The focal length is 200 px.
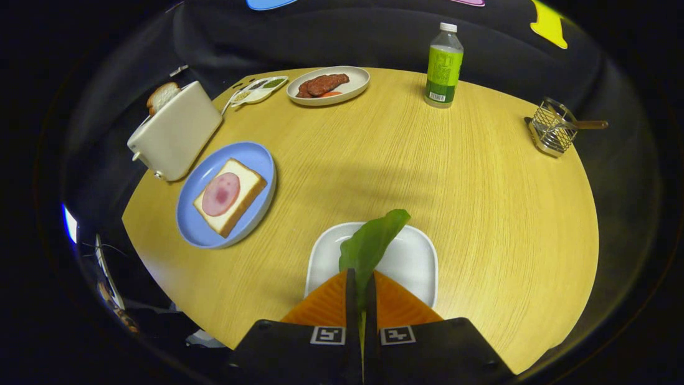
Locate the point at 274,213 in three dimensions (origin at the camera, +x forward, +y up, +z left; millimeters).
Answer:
(271, -34, 94)

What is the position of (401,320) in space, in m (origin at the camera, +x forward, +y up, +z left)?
(0.076, -0.070, -0.026)

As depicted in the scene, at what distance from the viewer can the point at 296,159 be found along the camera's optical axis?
12.64 inches

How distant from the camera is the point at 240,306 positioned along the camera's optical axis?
204 mm

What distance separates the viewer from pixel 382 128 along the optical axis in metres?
0.329

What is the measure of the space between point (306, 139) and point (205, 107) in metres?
0.291

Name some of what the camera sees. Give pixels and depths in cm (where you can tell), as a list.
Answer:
- white tray [417, 258]: 20.0 cm
- table [427, 165]: 27.2 cm
- toaster [177, 130]
- wire rack [554, 128]
- bottle [443, 66]: 25.2 cm
- blue plate [248, 155]: 32.1 cm

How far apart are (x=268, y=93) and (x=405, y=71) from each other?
0.382 meters

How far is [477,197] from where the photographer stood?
9.04 inches

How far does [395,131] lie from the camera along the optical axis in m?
0.320

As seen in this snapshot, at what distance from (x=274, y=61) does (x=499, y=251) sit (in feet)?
3.039

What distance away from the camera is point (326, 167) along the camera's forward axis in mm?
301

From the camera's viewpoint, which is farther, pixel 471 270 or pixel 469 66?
pixel 469 66

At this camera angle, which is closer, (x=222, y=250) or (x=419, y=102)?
(x=222, y=250)

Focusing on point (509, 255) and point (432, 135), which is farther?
point (432, 135)

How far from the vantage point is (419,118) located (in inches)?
13.09

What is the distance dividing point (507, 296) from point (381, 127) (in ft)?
1.147

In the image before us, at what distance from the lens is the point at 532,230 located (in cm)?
18.2
